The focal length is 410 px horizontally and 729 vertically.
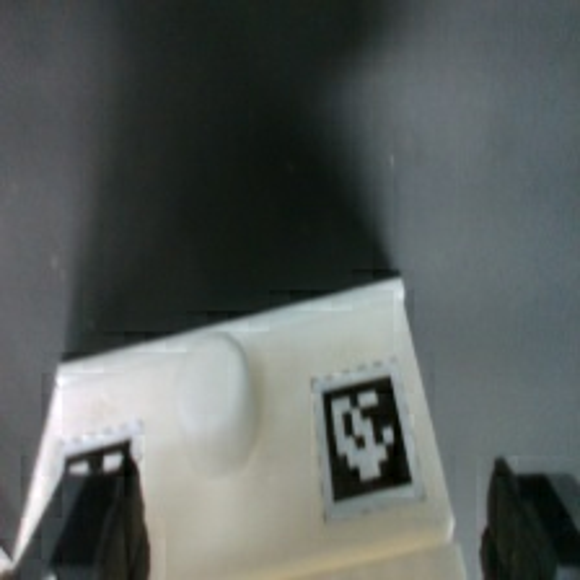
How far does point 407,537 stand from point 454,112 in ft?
0.211

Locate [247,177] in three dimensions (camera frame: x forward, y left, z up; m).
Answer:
(0.113, 0.013, 0.017)

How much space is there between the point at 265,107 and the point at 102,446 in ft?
0.240

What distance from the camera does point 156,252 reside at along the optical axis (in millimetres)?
120

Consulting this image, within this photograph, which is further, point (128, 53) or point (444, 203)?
point (444, 203)

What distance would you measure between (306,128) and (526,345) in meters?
0.100

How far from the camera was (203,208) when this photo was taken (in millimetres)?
116

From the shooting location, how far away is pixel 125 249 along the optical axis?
11.9 centimetres

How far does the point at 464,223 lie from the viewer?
12.7cm

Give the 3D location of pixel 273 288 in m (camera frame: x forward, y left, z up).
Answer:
(0.129, 0.007, -0.001)

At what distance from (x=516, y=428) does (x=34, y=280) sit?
7.05 inches

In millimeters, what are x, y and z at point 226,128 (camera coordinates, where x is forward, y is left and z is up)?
(107, 18, 23)

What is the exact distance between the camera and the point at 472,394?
0.523 ft

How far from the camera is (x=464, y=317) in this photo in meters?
0.143

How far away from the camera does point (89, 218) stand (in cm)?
11.4

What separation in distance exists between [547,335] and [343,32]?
0.346 feet

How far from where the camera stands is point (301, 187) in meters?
0.116

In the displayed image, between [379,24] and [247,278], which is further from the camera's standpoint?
[247,278]

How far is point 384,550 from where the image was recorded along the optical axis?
0.329 feet

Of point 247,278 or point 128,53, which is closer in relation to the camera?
point 128,53

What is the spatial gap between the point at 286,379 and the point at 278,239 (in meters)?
0.024
